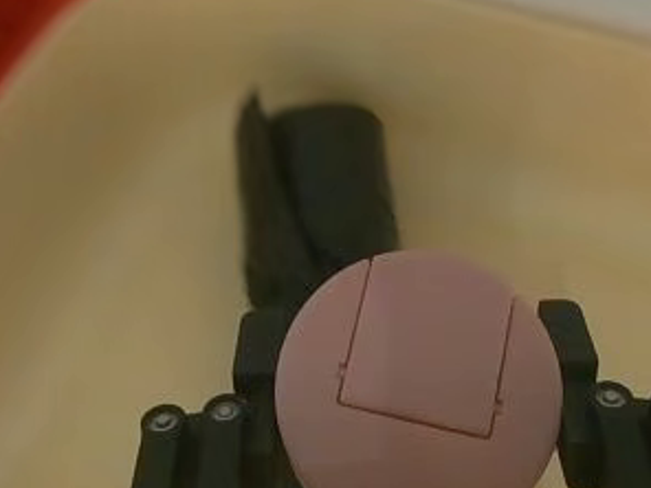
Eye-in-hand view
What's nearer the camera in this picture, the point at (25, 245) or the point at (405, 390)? The closer one is the point at (405, 390).
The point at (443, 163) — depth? It's about 30.7 cm away.
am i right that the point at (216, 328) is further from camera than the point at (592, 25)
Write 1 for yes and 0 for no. 1
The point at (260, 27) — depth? Depth: 28.9 cm.
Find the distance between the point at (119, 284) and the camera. Close to 30.5 cm.
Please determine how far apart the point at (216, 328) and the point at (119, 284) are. Around 3.9 cm, point to point.
